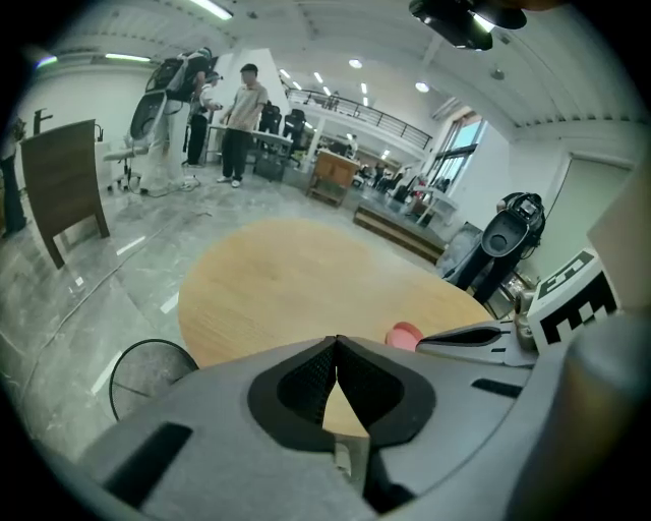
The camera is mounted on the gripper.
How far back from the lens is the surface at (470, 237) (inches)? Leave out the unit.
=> 59.2
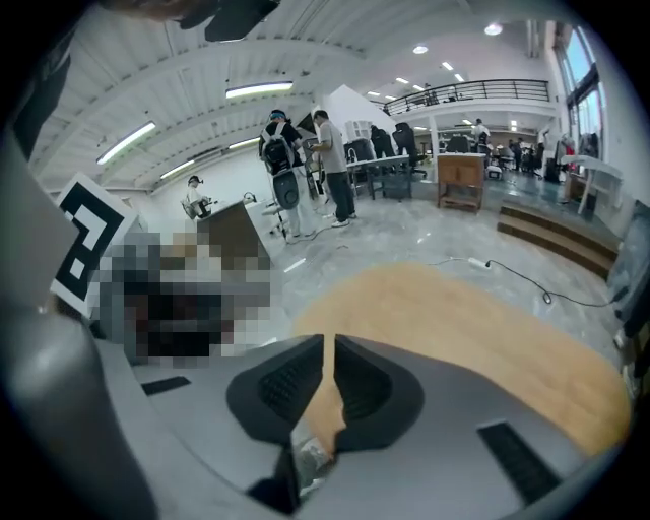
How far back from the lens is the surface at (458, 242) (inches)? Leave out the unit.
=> 45.2
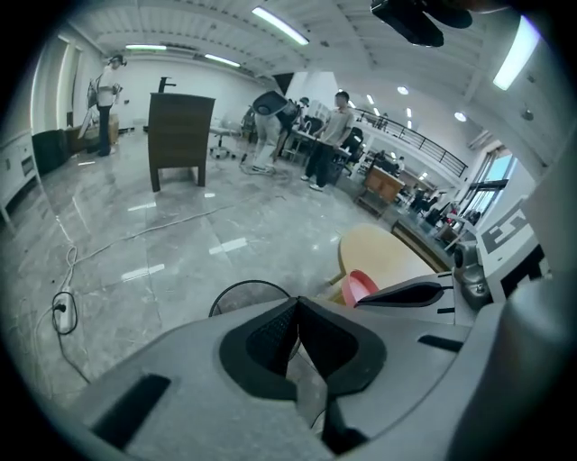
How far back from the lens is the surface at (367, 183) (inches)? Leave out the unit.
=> 82.4
